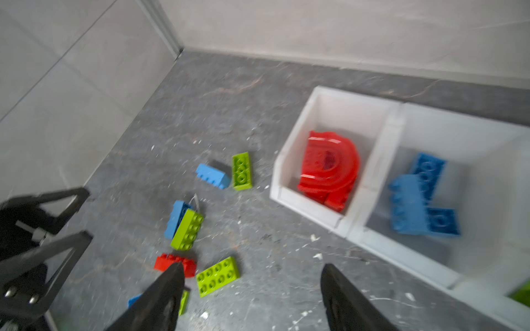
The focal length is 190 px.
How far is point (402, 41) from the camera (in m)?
0.341
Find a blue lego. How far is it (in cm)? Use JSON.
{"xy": [208, 174], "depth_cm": 36.0}
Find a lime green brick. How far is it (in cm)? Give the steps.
Location: (185, 237)
Endpoints: (178, 227), (196, 235)
Apparent span = sqrt((196 - 178)**2 + (235 - 227)**2) = 20 px
True span ~ 3.7 cm
Distance from the camera = focal length * true span / apparent span = 190 * 3.7 / 20 = 35.1 cm
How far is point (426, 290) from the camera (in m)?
0.228
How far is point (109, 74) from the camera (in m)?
0.555
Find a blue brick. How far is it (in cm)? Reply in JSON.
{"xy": [181, 206], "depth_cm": 35.0}
